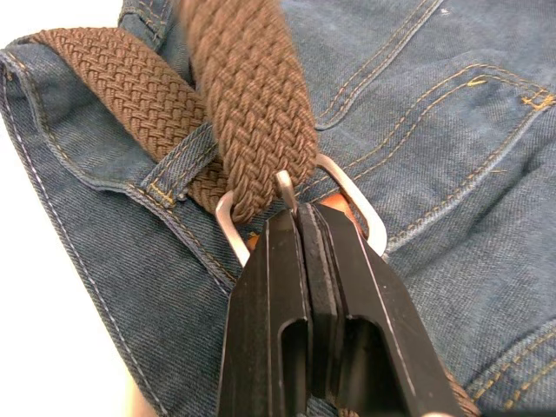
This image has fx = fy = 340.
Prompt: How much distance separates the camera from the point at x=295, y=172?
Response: 0.094m

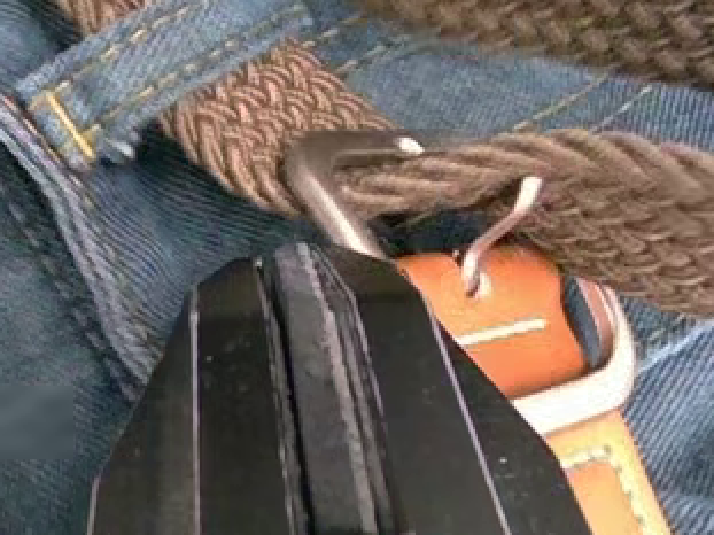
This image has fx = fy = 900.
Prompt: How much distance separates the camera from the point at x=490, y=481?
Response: 0.064m

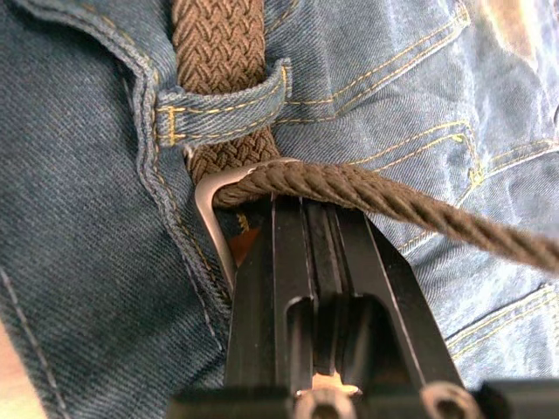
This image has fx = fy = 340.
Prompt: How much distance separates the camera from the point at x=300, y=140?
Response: 0.120m

